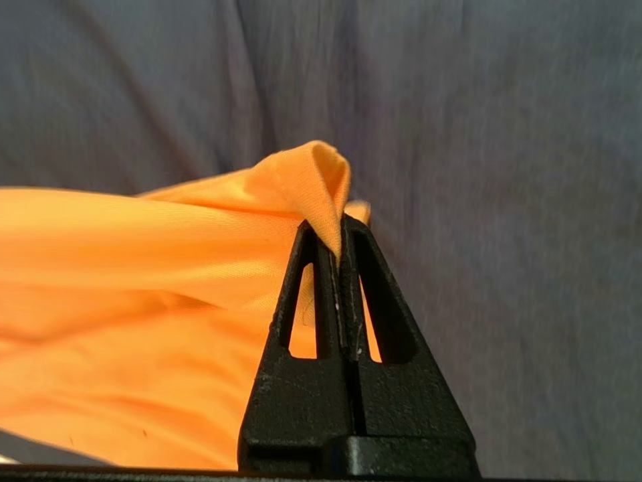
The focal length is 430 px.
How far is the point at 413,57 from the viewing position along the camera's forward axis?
0.664 ft

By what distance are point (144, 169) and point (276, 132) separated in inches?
3.48

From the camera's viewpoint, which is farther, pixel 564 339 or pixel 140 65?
pixel 140 65

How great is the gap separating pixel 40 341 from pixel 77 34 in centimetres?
19.7

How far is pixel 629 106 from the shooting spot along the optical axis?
177 mm

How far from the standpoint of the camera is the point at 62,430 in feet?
0.84

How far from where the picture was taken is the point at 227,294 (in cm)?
20.4

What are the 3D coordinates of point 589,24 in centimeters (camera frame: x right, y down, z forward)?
(10.8, -8.7, 18.0)

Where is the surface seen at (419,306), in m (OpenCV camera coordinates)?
(0.044, 0.029, 0.197)

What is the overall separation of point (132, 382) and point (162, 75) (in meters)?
0.17

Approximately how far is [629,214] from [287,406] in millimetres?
171

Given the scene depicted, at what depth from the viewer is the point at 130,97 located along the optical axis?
251 mm

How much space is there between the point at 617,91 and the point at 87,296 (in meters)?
0.28

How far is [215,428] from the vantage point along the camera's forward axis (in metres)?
0.21

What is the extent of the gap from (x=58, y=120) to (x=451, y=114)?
0.812 ft

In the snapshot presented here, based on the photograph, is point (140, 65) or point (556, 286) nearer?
point (556, 286)

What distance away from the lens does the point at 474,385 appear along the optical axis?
191 millimetres

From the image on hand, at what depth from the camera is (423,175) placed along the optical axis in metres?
0.20

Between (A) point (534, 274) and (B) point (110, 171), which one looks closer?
(A) point (534, 274)

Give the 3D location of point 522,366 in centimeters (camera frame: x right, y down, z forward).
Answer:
(8.5, 5.3, 18.7)

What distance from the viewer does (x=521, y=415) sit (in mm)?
187
